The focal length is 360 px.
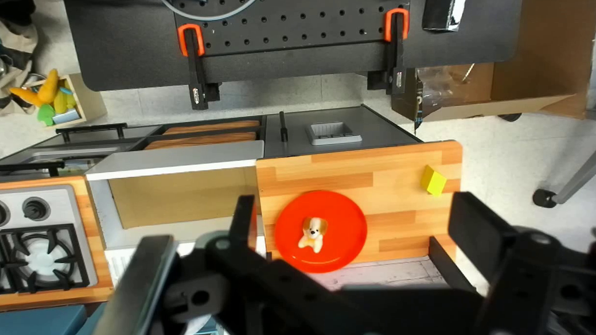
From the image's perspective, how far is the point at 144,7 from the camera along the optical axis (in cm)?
46.2

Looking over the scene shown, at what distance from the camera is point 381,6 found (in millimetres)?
480

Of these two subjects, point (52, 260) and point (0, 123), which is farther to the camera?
point (0, 123)

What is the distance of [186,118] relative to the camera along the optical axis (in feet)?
3.936

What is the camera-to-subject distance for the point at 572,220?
1.338 m

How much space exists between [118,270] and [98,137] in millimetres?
482

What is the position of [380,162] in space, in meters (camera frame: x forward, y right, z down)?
(0.664, 0.153, -0.009)

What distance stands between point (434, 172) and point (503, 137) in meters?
0.747

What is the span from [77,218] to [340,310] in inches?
29.22

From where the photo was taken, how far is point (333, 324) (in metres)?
0.074

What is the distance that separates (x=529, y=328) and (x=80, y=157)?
94.0 cm

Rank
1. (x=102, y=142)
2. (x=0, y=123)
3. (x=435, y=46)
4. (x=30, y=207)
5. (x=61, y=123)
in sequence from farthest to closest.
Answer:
1. (x=0, y=123)
2. (x=61, y=123)
3. (x=102, y=142)
4. (x=30, y=207)
5. (x=435, y=46)

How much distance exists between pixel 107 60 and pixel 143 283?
0.475m

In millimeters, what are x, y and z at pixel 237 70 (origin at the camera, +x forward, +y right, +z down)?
(495, -85, -135)

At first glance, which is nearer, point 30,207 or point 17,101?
point 30,207

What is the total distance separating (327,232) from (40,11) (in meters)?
1.073

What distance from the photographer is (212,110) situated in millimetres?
1184

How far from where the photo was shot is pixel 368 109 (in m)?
1.107

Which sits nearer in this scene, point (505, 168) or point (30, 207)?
point (30, 207)

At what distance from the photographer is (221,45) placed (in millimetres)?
481

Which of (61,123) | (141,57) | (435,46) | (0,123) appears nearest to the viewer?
(141,57)

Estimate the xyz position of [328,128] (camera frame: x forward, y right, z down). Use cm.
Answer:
(87.0, 7.3, -9.4)

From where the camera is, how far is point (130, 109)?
1.188m
